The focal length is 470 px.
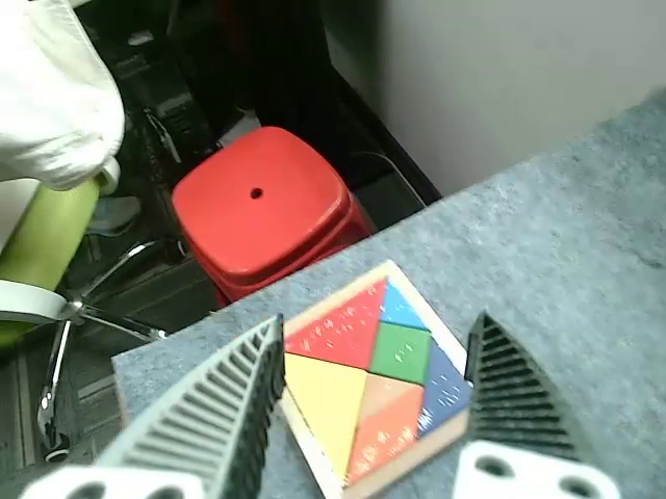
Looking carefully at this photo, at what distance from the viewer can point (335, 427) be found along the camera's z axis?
25.8cm

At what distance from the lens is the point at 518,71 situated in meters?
0.57

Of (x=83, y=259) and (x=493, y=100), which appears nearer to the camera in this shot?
(x=493, y=100)

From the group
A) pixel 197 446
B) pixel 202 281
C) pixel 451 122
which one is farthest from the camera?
pixel 202 281

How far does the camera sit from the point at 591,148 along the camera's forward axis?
0.32m

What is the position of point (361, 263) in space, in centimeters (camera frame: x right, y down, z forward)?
(2.4, 1.0, 29.9)

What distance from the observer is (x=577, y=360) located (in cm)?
26.6

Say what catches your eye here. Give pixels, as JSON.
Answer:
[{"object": "chair", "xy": [42, 250]}, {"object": "red stool", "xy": [265, 214]}]

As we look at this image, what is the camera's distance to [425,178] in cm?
98.0

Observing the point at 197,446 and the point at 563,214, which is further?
the point at 563,214

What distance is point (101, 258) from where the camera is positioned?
49.28 inches

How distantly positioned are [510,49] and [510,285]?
1.318 ft

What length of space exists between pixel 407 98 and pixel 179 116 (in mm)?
771

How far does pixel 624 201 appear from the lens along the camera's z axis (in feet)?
0.97

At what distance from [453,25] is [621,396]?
54.7 centimetres

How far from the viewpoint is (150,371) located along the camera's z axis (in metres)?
0.29

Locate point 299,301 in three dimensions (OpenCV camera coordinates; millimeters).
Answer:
(-15, 34, 291)

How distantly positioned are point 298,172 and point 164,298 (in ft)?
2.34
